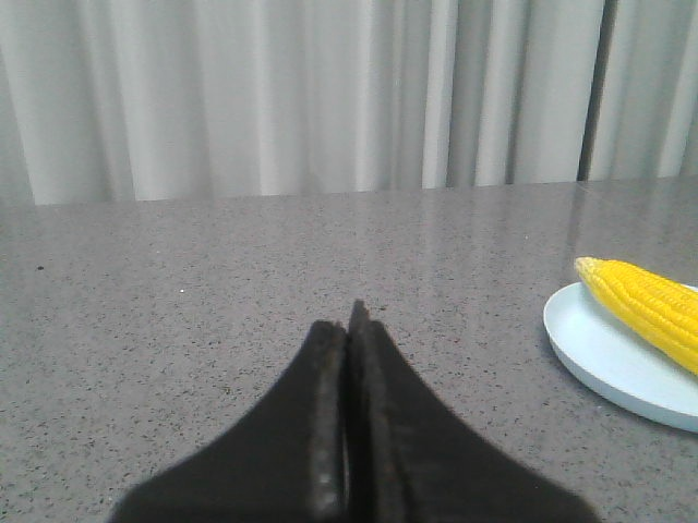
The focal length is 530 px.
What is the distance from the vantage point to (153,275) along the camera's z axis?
536 millimetres

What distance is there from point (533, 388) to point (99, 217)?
569 mm

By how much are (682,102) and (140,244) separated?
2.567 ft

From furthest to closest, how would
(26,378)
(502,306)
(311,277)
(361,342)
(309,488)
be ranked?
(311,277) > (502,306) > (26,378) > (361,342) > (309,488)

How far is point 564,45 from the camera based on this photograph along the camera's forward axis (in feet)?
2.475

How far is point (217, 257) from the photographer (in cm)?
57.3

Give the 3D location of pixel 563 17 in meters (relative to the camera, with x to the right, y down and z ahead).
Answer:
(0.293, -0.301, 0.740)

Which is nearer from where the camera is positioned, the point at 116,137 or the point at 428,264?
the point at 428,264

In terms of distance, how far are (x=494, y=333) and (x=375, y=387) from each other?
1.197ft

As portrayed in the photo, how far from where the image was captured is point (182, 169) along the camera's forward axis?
0.753 metres

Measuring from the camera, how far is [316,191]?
0.801 m

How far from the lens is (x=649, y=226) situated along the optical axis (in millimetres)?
646

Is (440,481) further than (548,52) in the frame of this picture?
No

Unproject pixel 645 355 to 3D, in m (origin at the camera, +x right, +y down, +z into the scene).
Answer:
(0.218, 0.087, 0.398)

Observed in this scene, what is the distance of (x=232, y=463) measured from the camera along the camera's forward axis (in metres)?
0.065

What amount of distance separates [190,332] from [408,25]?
1.672ft

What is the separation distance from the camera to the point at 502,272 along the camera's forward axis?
53.2 centimetres

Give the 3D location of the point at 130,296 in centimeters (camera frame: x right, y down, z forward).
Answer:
(-20.3, 5.5, 49.6)

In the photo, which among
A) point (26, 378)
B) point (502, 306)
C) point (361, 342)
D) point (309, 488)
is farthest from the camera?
point (502, 306)

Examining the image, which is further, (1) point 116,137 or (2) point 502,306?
(1) point 116,137

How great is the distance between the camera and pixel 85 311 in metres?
0.472

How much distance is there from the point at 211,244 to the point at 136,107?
0.766 ft
